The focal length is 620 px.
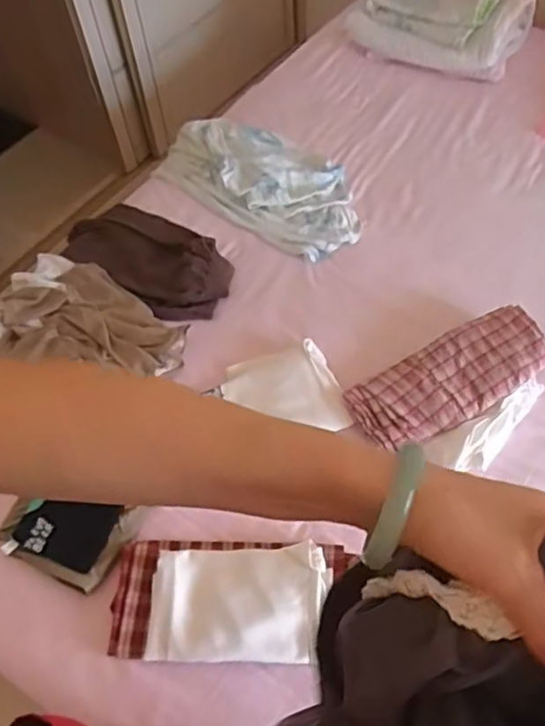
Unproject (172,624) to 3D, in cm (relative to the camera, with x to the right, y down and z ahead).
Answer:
(-13.7, 36.0, 82.7)

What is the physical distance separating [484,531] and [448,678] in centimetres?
6.8

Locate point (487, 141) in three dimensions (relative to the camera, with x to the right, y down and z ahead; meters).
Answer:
(0.505, -0.511, 1.474)

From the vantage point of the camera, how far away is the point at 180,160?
1454 mm

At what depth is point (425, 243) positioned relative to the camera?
4.220 feet

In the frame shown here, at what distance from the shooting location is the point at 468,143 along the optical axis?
1.48 metres

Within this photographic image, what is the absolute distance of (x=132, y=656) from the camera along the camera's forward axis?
2.723 ft

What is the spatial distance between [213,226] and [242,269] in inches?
4.84

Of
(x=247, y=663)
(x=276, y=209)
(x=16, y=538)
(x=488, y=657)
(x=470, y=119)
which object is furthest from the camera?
(x=470, y=119)

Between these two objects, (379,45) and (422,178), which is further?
(379,45)

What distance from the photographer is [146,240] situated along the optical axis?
1275 mm

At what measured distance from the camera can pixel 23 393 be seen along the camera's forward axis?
298mm

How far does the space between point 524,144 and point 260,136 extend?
612mm

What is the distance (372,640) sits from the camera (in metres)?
0.29

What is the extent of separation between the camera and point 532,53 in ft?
5.52

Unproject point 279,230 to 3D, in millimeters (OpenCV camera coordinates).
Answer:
(19, -266, 1313)

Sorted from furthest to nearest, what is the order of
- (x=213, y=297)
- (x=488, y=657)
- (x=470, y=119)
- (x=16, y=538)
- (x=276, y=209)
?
(x=470, y=119), (x=276, y=209), (x=213, y=297), (x=16, y=538), (x=488, y=657)

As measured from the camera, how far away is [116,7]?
1769 mm

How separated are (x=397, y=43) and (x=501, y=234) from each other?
622 millimetres

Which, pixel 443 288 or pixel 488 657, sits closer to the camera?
pixel 488 657

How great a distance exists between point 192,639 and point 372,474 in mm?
649

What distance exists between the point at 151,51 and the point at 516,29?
100.3cm

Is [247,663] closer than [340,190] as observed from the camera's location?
Yes
